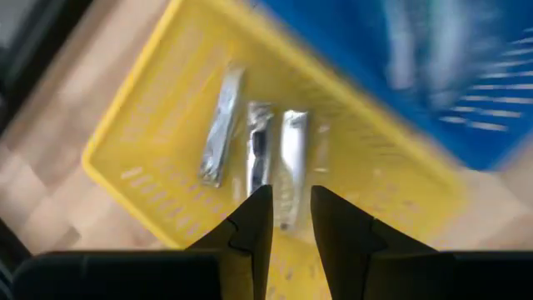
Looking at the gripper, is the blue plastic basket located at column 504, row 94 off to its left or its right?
Right
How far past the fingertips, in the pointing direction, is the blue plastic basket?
About 4.8 cm
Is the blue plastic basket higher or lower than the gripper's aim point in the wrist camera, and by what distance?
3.6 cm up
